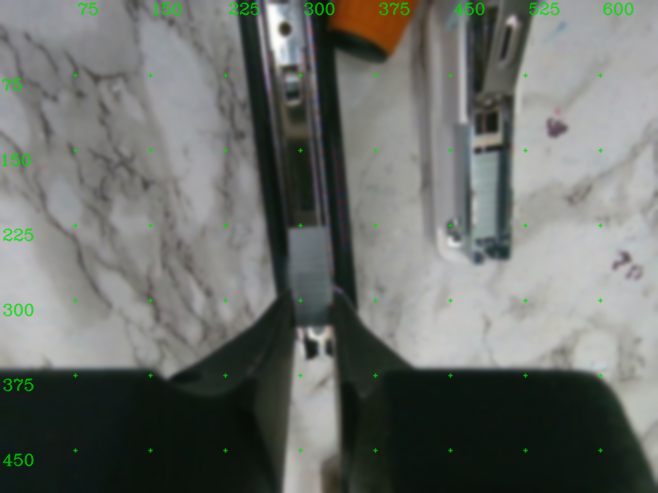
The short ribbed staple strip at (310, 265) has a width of 1.4 centimeters.
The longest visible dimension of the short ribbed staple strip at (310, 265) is 3.6 centimeters.
